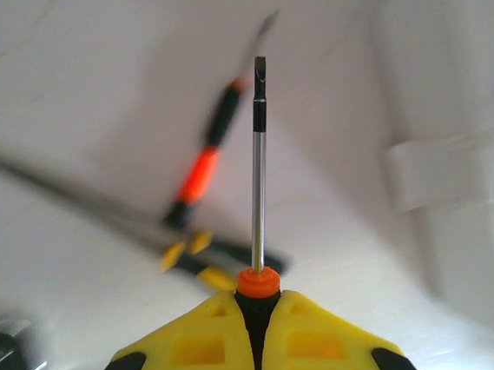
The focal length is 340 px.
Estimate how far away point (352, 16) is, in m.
0.240
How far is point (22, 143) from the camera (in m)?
0.174
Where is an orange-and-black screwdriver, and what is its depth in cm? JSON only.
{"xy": [194, 188], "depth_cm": 19.5}
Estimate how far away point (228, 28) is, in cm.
21.0
